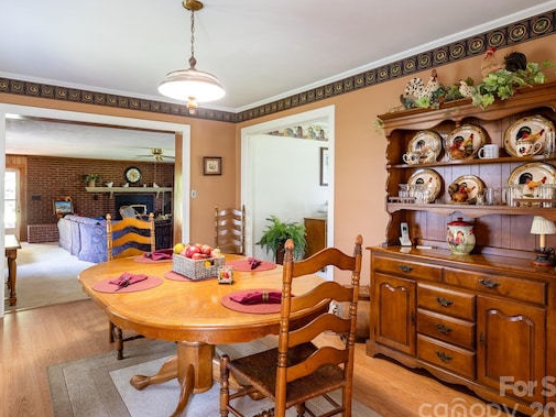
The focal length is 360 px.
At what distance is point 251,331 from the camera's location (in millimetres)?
1457

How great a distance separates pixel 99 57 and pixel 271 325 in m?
2.71

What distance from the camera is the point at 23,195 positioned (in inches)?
335

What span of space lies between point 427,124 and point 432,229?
0.81m

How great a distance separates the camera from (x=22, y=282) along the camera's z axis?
15.7 ft

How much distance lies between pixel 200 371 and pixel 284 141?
382 centimetres

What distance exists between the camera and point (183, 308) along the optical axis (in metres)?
1.57

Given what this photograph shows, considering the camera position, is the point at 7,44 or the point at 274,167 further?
the point at 274,167

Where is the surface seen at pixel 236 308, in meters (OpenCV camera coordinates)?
(-0.19, 0.44, 1.56)

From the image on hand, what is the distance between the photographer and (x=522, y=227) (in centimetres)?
237

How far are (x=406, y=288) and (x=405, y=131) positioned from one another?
1.28 meters

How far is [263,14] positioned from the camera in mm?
2268

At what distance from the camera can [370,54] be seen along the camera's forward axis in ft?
9.68

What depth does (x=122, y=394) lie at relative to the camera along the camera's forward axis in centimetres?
213

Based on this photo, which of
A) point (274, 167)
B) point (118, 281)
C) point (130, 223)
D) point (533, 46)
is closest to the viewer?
point (118, 281)

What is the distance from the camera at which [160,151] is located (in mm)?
7540

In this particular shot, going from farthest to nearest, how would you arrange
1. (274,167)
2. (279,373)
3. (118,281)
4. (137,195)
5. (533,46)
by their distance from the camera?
(137,195), (274,167), (533,46), (118,281), (279,373)

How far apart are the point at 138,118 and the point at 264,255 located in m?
2.56

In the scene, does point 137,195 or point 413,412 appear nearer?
point 413,412

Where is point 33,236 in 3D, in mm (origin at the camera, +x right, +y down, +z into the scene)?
(-6078, 684, 8557)

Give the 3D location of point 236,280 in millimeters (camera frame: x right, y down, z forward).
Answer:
(-248, 419, 2077)

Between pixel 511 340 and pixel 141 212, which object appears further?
pixel 141 212

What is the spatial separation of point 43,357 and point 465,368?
2.93 metres
